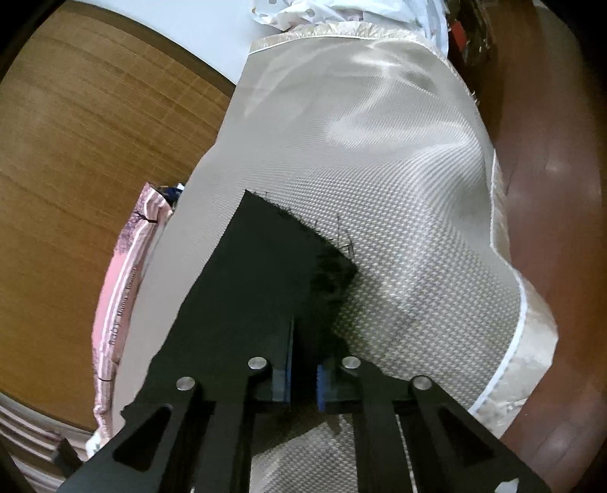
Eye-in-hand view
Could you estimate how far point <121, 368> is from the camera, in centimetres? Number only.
49.2
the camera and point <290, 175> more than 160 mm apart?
yes
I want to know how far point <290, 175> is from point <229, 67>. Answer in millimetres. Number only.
665
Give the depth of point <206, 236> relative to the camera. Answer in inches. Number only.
11.6
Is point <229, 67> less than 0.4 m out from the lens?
no
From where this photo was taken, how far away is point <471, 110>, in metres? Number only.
0.289
